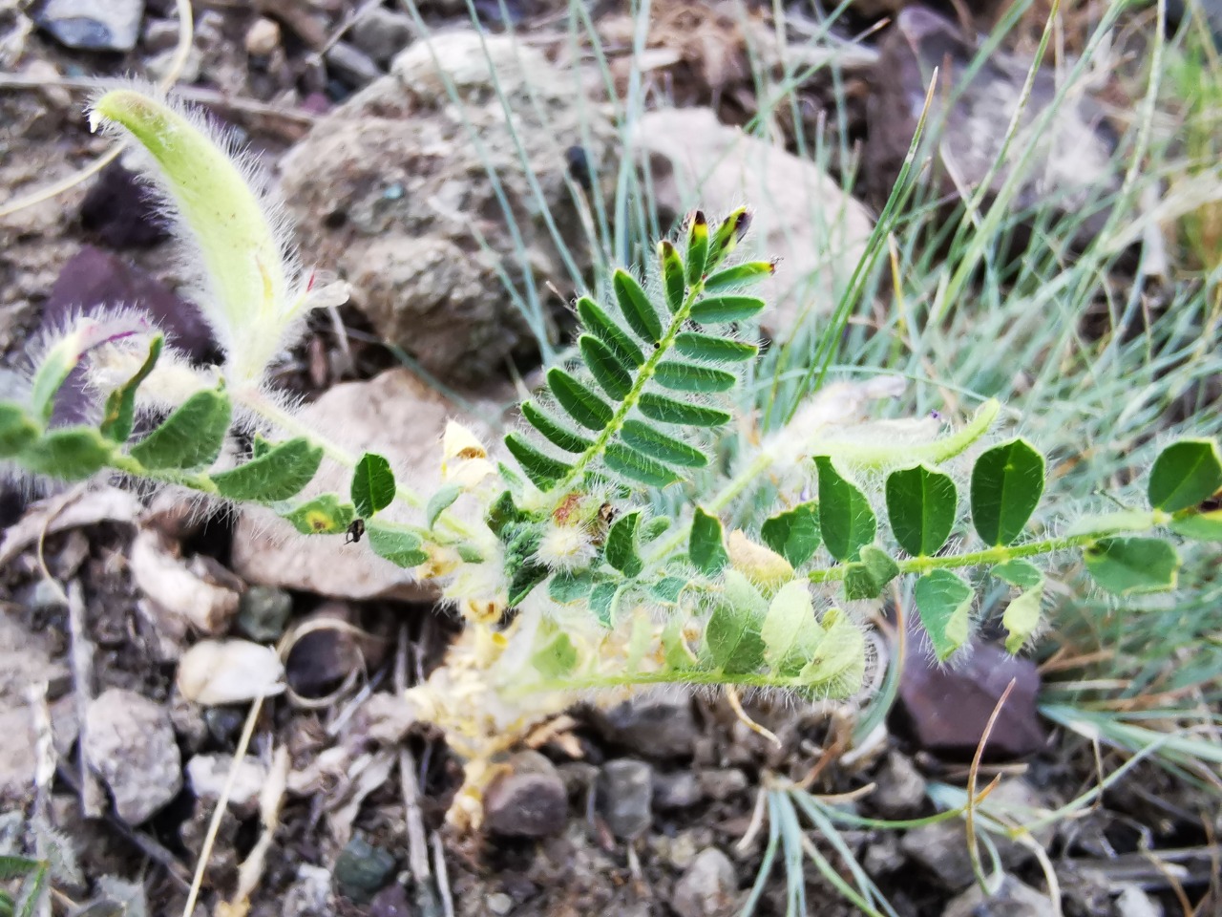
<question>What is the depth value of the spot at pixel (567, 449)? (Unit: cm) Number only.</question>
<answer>15.4</answer>
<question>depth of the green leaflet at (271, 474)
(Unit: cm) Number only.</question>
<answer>14.1</answer>
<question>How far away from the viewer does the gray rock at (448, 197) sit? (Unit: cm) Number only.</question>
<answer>23.1</answer>
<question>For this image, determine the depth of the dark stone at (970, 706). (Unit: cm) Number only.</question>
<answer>22.0</answer>
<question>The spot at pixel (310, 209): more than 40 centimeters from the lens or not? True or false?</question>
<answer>False</answer>
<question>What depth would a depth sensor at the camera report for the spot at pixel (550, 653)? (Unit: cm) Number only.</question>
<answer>17.2</answer>
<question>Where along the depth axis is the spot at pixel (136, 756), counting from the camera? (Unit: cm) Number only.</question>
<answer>19.1</answer>
